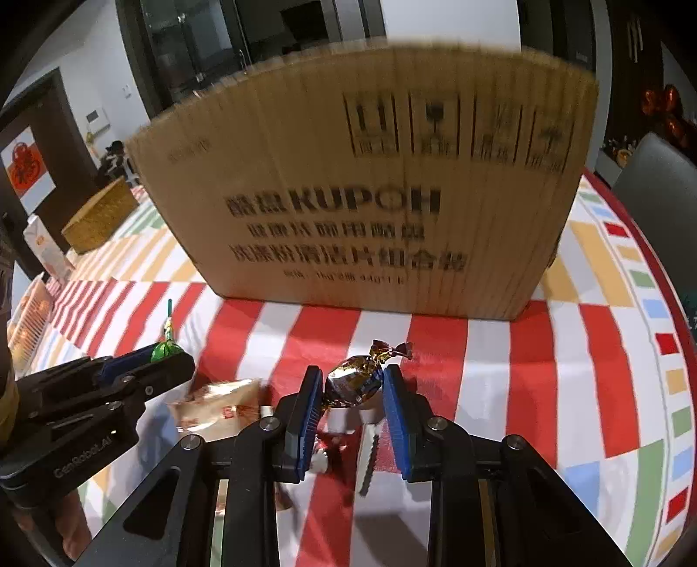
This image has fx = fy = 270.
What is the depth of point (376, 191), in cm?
10.1
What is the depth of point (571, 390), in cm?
11.9
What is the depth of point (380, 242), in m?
0.125
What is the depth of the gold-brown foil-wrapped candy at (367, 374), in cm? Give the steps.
True size ≈ 1.9 cm
Opposite edges: (352, 356), (379, 388)
Size in pixels = √((379 - 352)² + (388 - 356)²) = 42 px
Distance = focal length · true size / size in pixels = 270 · 1.9 / 42 = 12.2 cm
